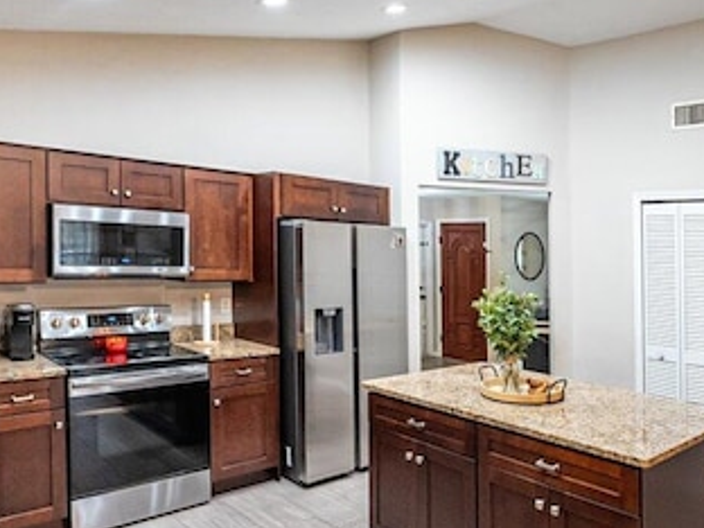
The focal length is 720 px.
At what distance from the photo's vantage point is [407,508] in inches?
141

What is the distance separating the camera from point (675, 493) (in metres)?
2.68

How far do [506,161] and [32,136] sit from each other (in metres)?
3.08

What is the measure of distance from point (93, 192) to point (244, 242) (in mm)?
1008

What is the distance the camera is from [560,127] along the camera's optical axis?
5.52m

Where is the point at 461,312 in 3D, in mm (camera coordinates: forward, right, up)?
(7325, 1127, -483)

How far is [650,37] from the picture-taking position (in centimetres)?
485

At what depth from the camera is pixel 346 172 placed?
223 inches

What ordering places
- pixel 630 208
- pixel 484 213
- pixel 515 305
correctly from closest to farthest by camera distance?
pixel 515 305
pixel 630 208
pixel 484 213

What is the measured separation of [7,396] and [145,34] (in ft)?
7.79

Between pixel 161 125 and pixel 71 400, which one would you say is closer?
pixel 71 400

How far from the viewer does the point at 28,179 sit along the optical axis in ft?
14.2

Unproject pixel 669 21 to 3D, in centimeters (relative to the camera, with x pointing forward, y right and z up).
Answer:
(460, 219, 168)

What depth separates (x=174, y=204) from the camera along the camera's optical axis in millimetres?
4820

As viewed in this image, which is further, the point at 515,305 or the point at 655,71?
the point at 655,71

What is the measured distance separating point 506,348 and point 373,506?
113 centimetres

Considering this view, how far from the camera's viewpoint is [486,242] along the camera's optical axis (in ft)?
22.6

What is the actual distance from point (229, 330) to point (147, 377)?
1.06 meters

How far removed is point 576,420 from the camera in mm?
2922

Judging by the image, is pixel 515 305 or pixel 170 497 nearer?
pixel 515 305

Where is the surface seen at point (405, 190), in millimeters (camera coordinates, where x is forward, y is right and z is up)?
(5257, 399, 539)

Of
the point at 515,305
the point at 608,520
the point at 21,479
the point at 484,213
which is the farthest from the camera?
the point at 484,213

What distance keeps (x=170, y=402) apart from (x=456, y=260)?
3.57m
